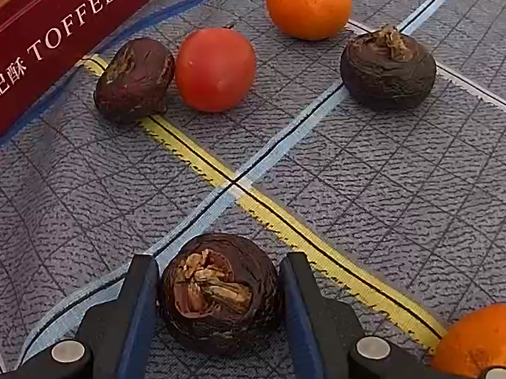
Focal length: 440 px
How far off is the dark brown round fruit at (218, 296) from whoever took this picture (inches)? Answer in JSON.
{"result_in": 4.1}
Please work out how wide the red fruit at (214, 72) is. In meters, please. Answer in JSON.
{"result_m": 0.030}
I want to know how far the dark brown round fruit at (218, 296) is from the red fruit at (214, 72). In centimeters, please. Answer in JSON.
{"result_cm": 8.5}
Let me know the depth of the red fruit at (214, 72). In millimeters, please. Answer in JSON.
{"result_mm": 159}
